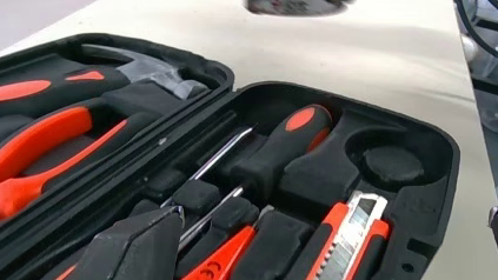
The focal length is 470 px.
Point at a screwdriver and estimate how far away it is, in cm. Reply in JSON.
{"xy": [305, 130], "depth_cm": 26.3}
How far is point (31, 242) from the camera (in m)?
0.173
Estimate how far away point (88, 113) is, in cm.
26.2
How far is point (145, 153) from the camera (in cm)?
22.9
